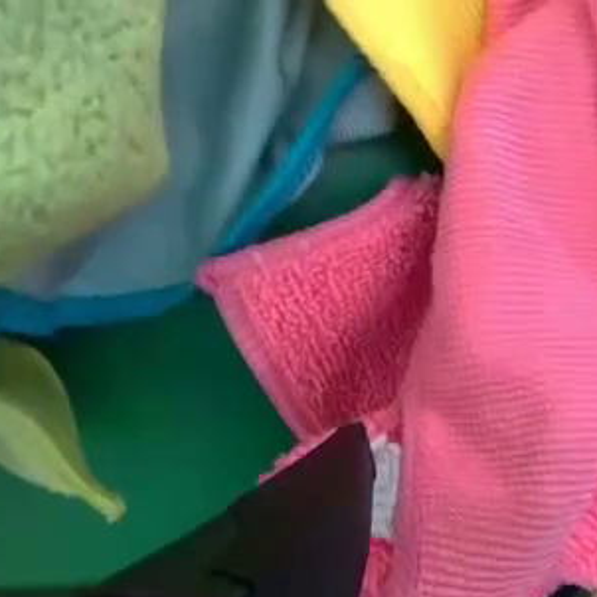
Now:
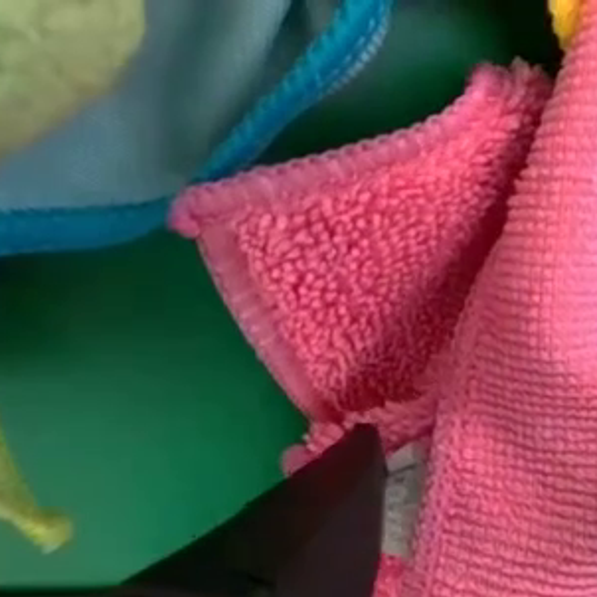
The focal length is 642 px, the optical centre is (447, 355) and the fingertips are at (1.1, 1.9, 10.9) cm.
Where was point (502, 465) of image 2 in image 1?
[458, 449]
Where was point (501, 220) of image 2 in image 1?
[426, 274]
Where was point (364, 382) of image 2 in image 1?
[338, 406]
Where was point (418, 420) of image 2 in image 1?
[388, 422]
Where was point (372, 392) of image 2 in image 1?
[345, 415]
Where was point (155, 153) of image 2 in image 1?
[182, 252]
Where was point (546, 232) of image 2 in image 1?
[461, 265]
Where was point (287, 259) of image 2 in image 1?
[273, 304]
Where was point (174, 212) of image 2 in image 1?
[198, 276]
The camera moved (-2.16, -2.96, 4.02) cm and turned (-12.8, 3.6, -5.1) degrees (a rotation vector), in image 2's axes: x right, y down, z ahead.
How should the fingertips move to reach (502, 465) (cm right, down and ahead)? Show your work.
In image 1: (458, 449)
Lens distortion: small
Without the rotation = (458, 449) rotated by (12.8, -3.6, 5.1) degrees = (416, 304)
Shift in y = 304 - 465 = -161 px
Pixels from centre = 304 - 355 = -51 px
Depth = (focal length × move down - pixels from centre × move ahead) / shift = (642 × (-2.96) - (-51) × 4.02) / (-161) = (-1900.32 - (-205.02)) / (-161) = -1695.3 / (-161) = 10.5 cm
Right of the camera = (x - centre x) × depth / focal length = (502 - 447) × 10.5 / 642 = 0.9 cm
Down from the camera = (y - centre y) × depth / focal length = (465 - 355) × 10.5 / 642 = 1.8 cm
From the fingertips = (right, down, depth) - fingertips = (0.9, 1.8, 10.5) - (1.1, 1.9, 10.9) = (-0.2, -0.1, -0.4) cm
Would closing now pinch that exact spot? yes
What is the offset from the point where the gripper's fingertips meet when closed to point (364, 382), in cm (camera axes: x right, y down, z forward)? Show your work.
In image 1: (338, 406)
Lens distortion: small
Without the rotation = (338, 406) rotated by (12.8, -3.6, 5.1) degrees = (297, 250)
Shift in y = 250 - 382 = -132 px
Pixels from centre = 250 - 355 = -105 px
Depth = (focal length × move down - pixels from centre × move ahead) / shift = (642 × (-2.96) - (-105) × 4.02) / (-132) = (-1900.32 - (-422.1)) / (-132) = -1478.22 / (-132) = 11.2 cm
Right of the camera = (x - centre x) × depth / focal length = (364 - 447) × 11.2 / 642 = -1.4 cm
Down from the camera = (y - centre y) × depth / focal length = (382 - 355) × 11.2 / 642 = 0.5 cm
From the fingertips = (right, down, depth) - fingertips = (-1.4, 0.5, 11.2) - (1.1, 1.9, 10.9) = (-2.5, -1.4, 0.3) cm
Would closing now pinch that exact spot? maybe
